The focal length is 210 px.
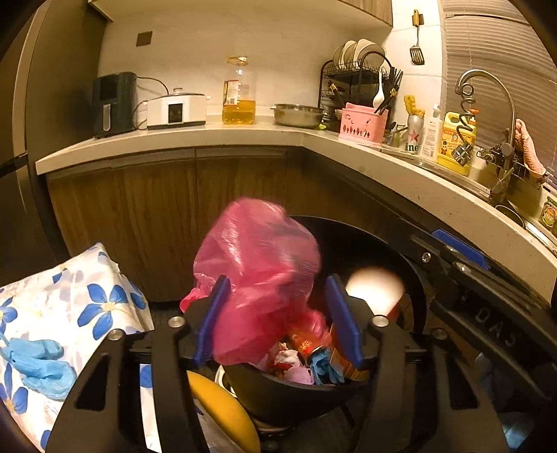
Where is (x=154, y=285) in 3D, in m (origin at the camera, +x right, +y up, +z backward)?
(-0.509, -0.240, -0.770)

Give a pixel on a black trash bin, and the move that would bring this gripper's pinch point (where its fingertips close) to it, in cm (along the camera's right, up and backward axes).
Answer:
[289, 390], offset (0.8, -6.4, 2.7)

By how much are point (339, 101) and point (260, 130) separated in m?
0.333

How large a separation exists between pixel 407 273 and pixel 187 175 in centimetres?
62.9

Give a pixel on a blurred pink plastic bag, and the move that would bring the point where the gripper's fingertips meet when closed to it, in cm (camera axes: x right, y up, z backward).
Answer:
[257, 265], offset (-1.1, 1.3, 0.2)

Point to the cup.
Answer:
[376, 289]

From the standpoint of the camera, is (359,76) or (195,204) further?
(359,76)

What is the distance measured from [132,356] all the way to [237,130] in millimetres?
620

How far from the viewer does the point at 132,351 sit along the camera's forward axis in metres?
0.061

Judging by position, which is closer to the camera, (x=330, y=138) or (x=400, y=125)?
(x=330, y=138)

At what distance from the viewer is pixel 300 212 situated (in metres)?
0.781

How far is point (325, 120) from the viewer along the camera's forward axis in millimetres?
1110

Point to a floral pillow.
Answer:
(87, 299)

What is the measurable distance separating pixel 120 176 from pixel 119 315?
1.719 ft

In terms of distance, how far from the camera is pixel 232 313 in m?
0.106

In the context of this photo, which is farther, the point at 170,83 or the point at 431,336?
the point at 170,83

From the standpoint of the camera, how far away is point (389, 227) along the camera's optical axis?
0.380m

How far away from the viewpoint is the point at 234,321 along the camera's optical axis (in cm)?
10.6

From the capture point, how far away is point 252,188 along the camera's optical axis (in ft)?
2.327

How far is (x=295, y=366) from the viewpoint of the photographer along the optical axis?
29.8 centimetres

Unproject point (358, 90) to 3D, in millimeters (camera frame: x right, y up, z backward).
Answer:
(395, 667, -834)
